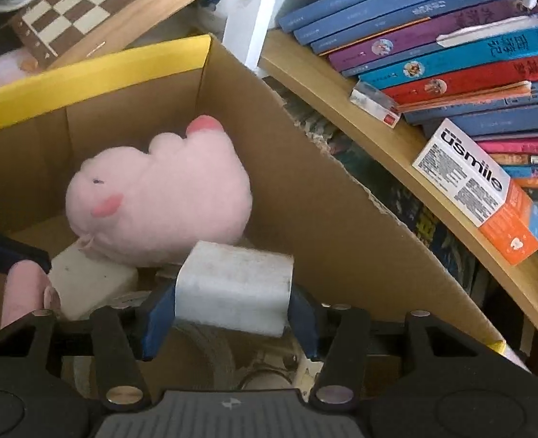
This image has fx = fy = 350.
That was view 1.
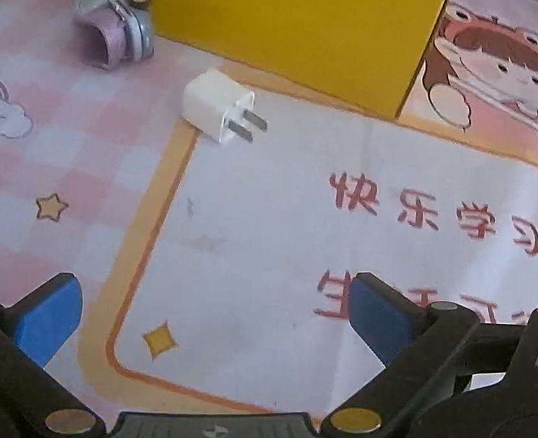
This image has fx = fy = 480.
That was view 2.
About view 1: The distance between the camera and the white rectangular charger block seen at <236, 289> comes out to 138 millimetres.
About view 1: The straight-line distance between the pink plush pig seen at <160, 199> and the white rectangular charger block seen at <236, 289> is 67 millimetres.
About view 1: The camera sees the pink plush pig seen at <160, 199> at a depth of 174 millimetres.
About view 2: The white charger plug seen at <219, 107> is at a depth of 243 millimetres.
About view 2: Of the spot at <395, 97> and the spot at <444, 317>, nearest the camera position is the spot at <444, 317>.
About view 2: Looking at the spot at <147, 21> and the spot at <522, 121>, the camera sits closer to the spot at <147, 21>.
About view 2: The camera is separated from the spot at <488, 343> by 81 millimetres.
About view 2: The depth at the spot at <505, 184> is 286 millimetres.
